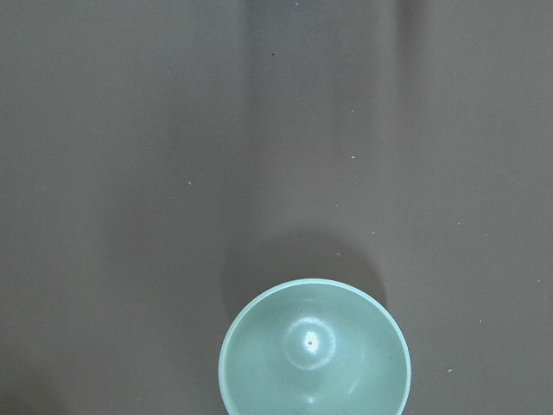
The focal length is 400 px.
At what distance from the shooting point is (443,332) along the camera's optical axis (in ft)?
1.099

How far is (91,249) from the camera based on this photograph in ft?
1.102

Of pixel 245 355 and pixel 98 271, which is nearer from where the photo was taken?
pixel 245 355

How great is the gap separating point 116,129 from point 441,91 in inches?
10.47

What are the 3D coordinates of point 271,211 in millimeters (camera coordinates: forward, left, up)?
(331, 5, -4)

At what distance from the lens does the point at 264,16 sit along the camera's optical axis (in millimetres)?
320

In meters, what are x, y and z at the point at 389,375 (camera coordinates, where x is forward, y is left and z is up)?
(0.295, -0.083, -0.125)

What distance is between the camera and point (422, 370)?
0.338m

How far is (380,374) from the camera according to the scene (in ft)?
0.995

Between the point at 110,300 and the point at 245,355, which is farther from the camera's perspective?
the point at 110,300

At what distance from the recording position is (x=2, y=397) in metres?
0.346

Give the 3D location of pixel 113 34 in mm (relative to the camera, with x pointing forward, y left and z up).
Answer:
(324, 133, 140)

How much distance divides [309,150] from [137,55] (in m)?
0.160

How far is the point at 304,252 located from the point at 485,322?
16.2cm

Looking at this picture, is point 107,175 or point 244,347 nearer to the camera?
point 244,347

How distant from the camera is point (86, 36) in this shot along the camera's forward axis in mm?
324

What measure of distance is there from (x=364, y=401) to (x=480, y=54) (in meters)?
0.288

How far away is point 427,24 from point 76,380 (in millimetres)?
417

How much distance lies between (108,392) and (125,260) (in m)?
0.116

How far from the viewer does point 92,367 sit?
34.3 cm

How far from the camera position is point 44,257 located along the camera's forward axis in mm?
337
